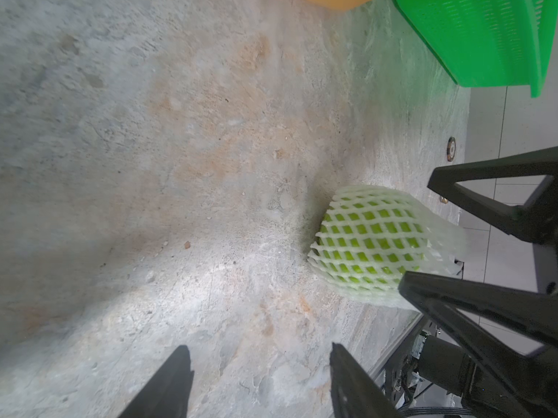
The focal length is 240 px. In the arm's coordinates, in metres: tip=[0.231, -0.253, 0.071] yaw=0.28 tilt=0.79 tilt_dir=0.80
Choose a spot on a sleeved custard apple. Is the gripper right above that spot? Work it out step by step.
Sleeved custard apple: pixel (366, 244)
Spot straight below the gripper: (194, 298)
Error right in the image: about 0.107 m
Error up in the image: about 0.021 m
Image right, in the arm's axes = (cos(yaw), sin(yaw)) = (cos(0.28), sin(0.28)) = (0.961, 0.276)
Image up, in the arm's axes = (-sin(yaw), cos(yaw)) = (-0.276, 0.961)
Move = error right * image right + error up * image up = 0.107 * (0.961, 0.276) + 0.021 * (-0.276, 0.961) = (0.097, 0.050) m
Target = tip + move = (0.231, -0.253) + (0.097, 0.050) = (0.328, -0.203) m
Length of the move = sqrt(0.097^2 + 0.050^2) = 0.109 m
Lined up (within 0.02 m)? 0.109 >= 0.02, so no
